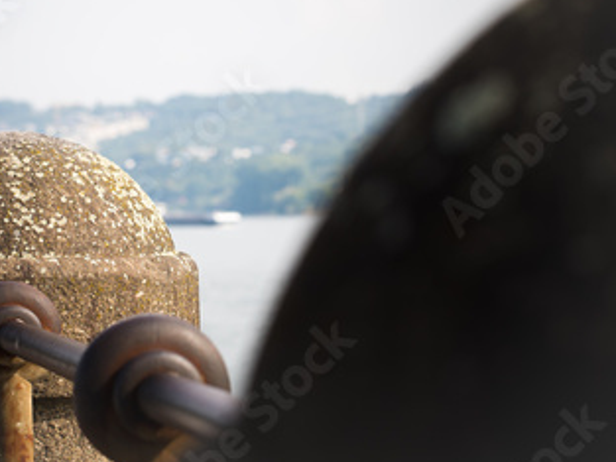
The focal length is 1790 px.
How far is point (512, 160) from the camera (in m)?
1.563
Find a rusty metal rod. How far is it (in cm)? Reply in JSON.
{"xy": [150, 394], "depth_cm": 201.3}
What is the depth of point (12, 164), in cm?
300.5
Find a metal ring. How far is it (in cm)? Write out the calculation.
Location: (124, 376)
Endpoints: (89, 437), (187, 323)
Apparent span = √((187 − 89)² + (437 − 323)²) = 150 px
True span ≈ 17.3 cm
Distance from the camera = focal length × true span / apparent span = 1790 × 17.3 / 150 = 206.4 cm
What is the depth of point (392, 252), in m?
1.580
